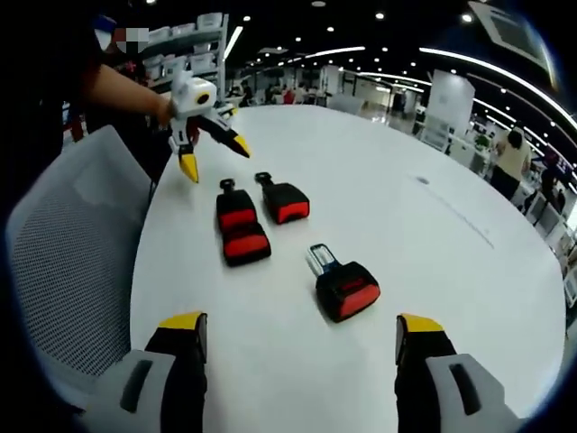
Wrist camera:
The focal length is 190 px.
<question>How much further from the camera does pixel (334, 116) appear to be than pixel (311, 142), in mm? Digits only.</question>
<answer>463</answer>
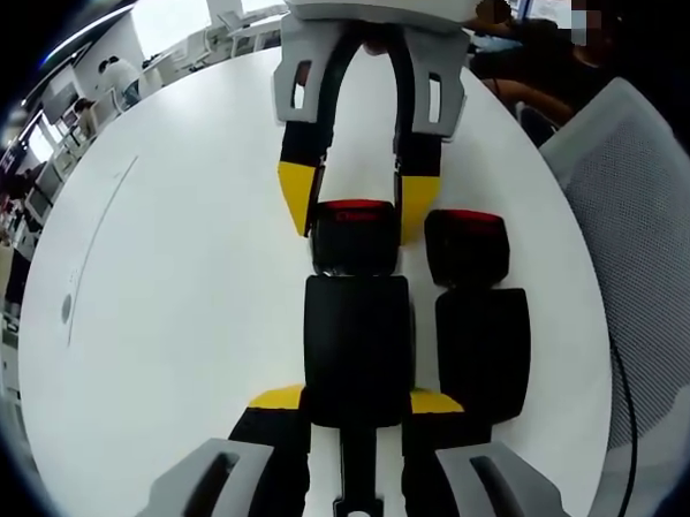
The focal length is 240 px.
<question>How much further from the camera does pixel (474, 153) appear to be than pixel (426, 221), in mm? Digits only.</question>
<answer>56</answer>
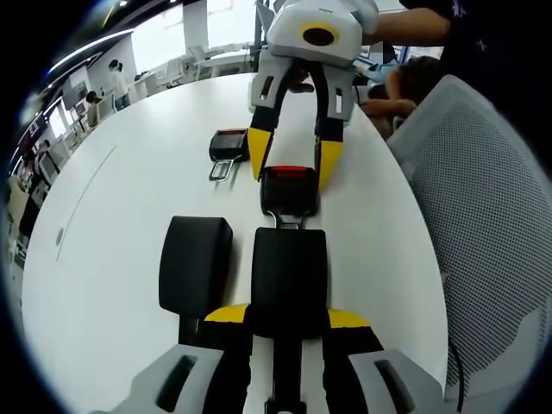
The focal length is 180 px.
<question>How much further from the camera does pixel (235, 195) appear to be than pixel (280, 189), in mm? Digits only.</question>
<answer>28</answer>
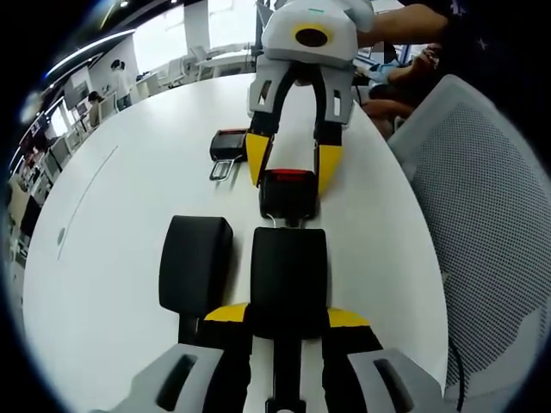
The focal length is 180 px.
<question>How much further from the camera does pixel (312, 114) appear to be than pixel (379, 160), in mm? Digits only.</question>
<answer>64</answer>
